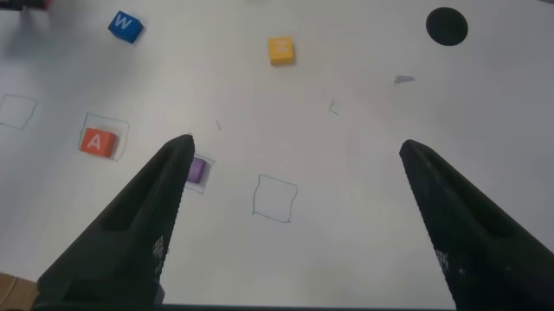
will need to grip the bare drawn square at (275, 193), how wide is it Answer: 4.7 cm
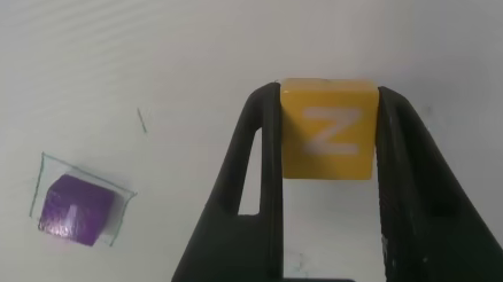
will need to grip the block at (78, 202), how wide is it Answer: 3.3 cm
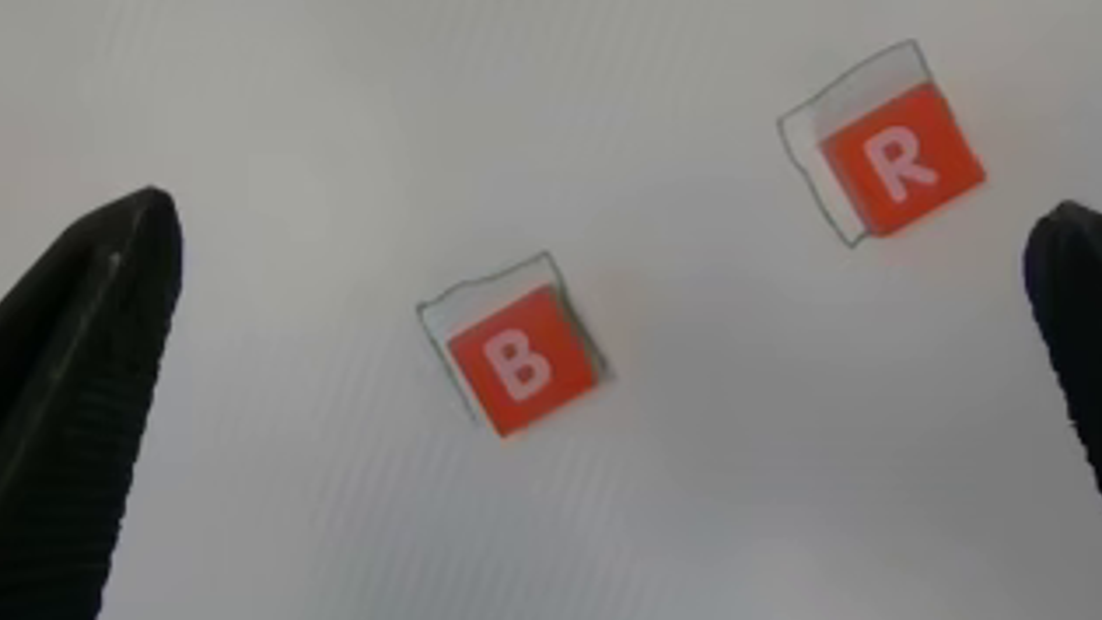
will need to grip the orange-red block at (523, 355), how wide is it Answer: 3.2 cm
